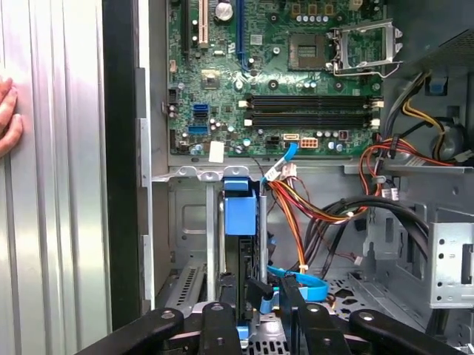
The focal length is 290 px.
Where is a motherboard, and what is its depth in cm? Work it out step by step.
Position in the image: (254, 86)
Edge pixels: (168, 78), (381, 78)
Size in the image = 381 - 168 = 213 px
Physical size ≈ 24.5 cm
Depth = focal length · physical size / size in the image = 290 · 24.5 / 213 = 33.4 cm
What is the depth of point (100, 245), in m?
0.364
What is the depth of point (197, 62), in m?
0.336
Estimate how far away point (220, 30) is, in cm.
33.4
